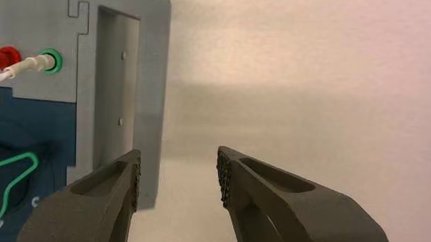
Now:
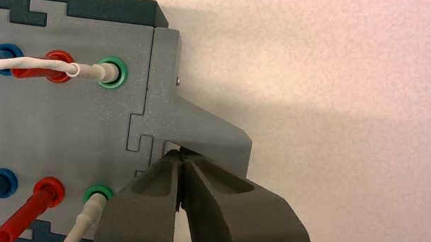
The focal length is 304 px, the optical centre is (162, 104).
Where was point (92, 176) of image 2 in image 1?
[42, 41]
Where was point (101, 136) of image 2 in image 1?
[46, 6]
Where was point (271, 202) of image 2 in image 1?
on the gripper
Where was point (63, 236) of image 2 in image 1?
[22, 100]
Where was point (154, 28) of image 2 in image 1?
out of view
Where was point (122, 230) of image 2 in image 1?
on the gripper
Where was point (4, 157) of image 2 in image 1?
out of view
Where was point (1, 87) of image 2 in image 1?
out of view
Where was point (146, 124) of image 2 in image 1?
out of view
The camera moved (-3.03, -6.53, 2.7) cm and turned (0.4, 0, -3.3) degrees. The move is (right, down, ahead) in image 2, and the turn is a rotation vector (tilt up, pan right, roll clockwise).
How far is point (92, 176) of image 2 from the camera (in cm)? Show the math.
Match in image 1: (42, 41)
Lens distortion: small
Corrected for the turn = (42, 41) rotated by (-0.4, 0, 3.3) degrees = (46, 36)
Parallax in y = 36 − 176 = -140 px
Pixels from centre = 36 − 104 = -68 px
Depth = (focal length × move down − pixels from centre × move ahead) / parallax = (304 × (-6.53) − (-68) × 2.7) / (-140) = (-1985.12 − (-183.6)) / (-140) = -1801.52 / (-140) = 12.9 cm
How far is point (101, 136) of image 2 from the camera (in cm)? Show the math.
Match in image 1: (46, 6)
Lens distortion: small
Corrected for the turn = (46, 6) rotated by (-0.4, 0, 3.3) degrees = (52, 2)
Parallax in y = 2 − 136 = -134 px
Pixels from centre = 2 − 104 = -102 px
Depth = (focal length × move down − pixels from centre × move ahead) / parallax = (304 × (-6.53) − (-102) × 2.7) / (-134) = (-1985.12 − (-275.4)) / (-134) = -1709.72 / (-134) = 12.8 cm
